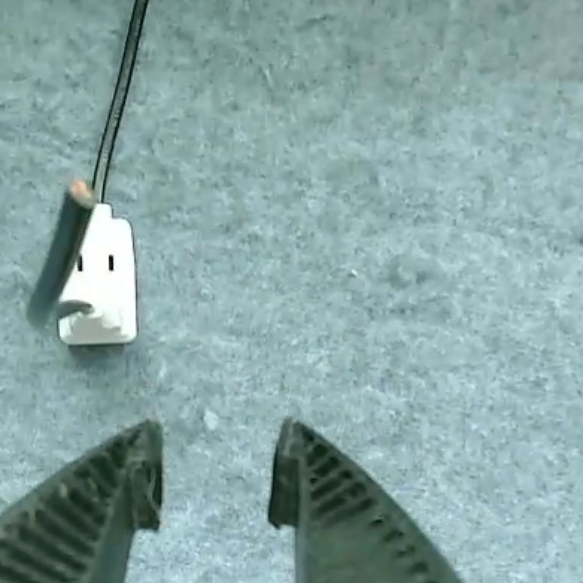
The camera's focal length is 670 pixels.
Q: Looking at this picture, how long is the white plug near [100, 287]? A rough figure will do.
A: around 0.06 metres
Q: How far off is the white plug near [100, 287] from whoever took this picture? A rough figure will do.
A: around 0.26 metres
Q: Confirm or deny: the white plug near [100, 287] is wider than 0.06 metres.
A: no
